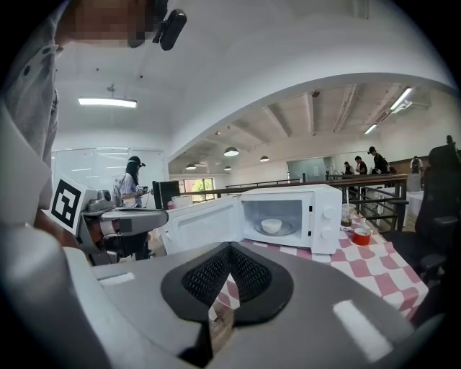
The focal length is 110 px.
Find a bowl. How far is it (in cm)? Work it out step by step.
Pixel: (272, 226)
Endpoints: (261, 226), (281, 226)
Apparent size = 281 - 261 = 20 px
True size ~ 9.5 cm
Distance = focal length * true size / apparent size = 110 * 9.5 / 20 = 52.2 cm
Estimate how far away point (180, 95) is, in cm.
225.9
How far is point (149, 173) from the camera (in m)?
2.68
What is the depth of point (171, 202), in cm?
144.9
